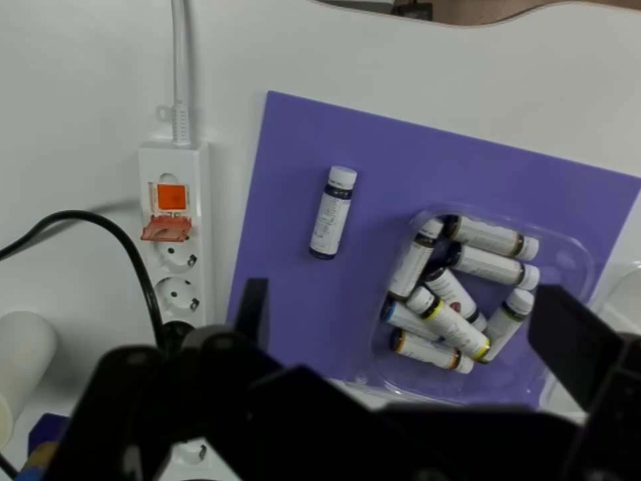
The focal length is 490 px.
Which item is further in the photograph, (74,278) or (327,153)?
(74,278)

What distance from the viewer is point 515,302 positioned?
0.43m

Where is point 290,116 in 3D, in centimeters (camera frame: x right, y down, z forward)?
(-2.4, -10.1, 39.8)

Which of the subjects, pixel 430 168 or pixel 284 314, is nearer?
pixel 430 168

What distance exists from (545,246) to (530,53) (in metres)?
0.17

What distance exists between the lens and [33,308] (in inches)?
18.24

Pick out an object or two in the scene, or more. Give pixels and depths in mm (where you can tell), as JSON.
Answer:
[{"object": "black cable", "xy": [61, 214]}, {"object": "loose bottle", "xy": [332, 217], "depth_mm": 407}, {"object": "purple sheet", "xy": [296, 321], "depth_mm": 473}, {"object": "white cup", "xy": [25, 354], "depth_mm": 423}]

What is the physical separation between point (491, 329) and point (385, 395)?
131 mm

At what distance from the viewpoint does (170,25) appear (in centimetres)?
37.1

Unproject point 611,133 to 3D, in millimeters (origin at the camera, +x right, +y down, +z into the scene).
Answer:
(240, -88, 409)

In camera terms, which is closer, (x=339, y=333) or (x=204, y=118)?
(x=204, y=118)

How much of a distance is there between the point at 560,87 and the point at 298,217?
0.778 feet

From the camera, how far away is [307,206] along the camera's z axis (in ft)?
1.41

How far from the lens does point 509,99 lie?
0.40 meters

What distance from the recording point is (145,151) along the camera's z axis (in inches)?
14.56

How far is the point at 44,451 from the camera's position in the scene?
0.46 metres

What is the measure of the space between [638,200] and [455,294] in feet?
0.58

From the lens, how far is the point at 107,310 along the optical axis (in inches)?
18.27
